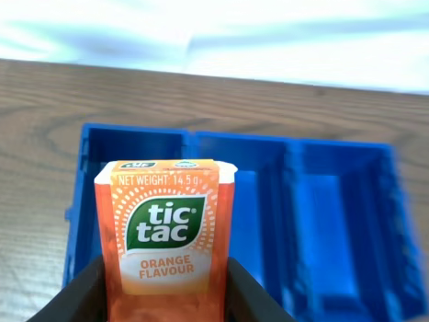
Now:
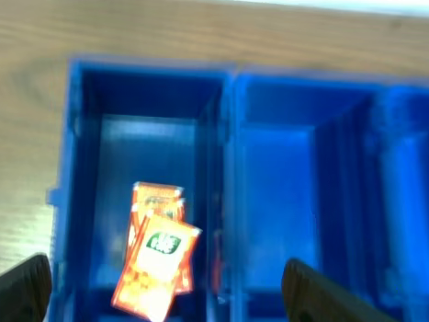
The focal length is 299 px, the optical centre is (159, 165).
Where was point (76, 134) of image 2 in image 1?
[84, 172]
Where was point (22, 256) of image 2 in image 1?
[37, 265]
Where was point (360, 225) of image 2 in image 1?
[285, 237]
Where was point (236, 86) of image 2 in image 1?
[192, 139]
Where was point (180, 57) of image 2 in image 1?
[159, 116]
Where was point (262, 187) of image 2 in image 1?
hidden
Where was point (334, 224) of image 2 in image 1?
[272, 238]
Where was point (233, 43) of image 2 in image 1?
[199, 106]
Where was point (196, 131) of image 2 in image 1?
hidden
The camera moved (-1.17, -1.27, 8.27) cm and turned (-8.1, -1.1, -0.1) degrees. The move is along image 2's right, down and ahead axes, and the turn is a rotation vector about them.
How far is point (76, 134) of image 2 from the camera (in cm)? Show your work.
In image 1: (84, 172)
Lens distortion: small
With the camera's turn undone = (84, 172) rotated by (8.1, 1.1, 0.1) degrees = (90, 130)
Shift in x = 90 - 76 = 14 px
Pixels from centre = 90 - 159 = -69 px
Depth = (focal length × move right - pixels from centre × move ahead) / shift = (299 × (-1.17) - (-69) × 8.27) / 14 = (-349.83 - (-570.63)) / 14 = 220.8 / 14 = 15.8 cm
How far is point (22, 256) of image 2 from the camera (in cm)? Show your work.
In image 1: (37, 265)
Lens distortion: small
With the camera's turn undone = (37, 265) rotated by (8.1, 1.1, 0.1) degrees = (48, 219)
Shift in y = 219 - 256 = -37 px
Pixels from centre = 219 - 165 = 54 px
Depth = (focal length × move down - pixels from centre × move ahead) / shift = (299 × (-1.27) - 54 × 8.27) / (-37) = (-379.73 - 446.58) / (-37) = -826.31 / (-37) = 22.3 cm
